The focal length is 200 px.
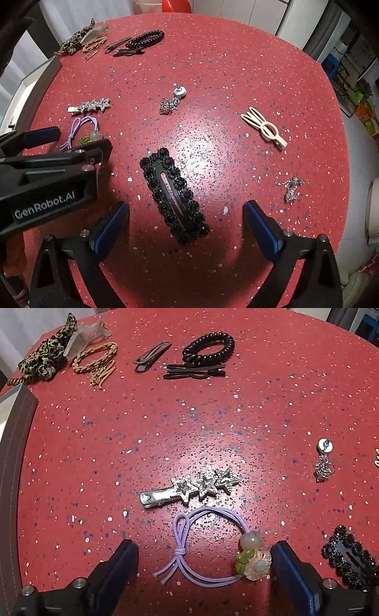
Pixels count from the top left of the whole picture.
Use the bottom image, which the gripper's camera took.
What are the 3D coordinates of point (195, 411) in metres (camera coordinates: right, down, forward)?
(0.004, -0.040, 0.155)

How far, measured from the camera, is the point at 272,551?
0.341ft

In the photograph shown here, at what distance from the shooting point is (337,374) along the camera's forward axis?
0.580ft

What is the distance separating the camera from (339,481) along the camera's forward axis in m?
0.124

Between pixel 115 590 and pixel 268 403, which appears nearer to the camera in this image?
pixel 115 590

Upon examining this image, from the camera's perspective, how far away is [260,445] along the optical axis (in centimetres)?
14.0

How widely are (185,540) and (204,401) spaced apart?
108 millimetres

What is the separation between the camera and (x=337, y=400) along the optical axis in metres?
0.159

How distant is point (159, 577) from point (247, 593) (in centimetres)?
5.6

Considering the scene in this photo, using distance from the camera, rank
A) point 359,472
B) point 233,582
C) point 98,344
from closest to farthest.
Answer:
point 233,582 → point 359,472 → point 98,344

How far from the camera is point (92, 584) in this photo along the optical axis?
6.7 centimetres

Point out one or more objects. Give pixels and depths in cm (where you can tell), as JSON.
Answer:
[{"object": "purple hair tie", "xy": [209, 552]}, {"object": "blue stool", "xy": [368, 327]}, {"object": "red worktop", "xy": [266, 412], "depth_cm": 15.2}]

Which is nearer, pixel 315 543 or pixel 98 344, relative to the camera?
pixel 315 543

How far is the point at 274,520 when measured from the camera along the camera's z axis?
0.384ft

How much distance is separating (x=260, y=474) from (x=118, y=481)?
0.099 metres

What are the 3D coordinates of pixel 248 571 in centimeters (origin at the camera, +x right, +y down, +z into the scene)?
(3.2, 6.0, 9.6)

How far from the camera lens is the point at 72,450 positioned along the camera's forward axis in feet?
0.492

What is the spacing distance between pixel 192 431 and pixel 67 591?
0.420ft
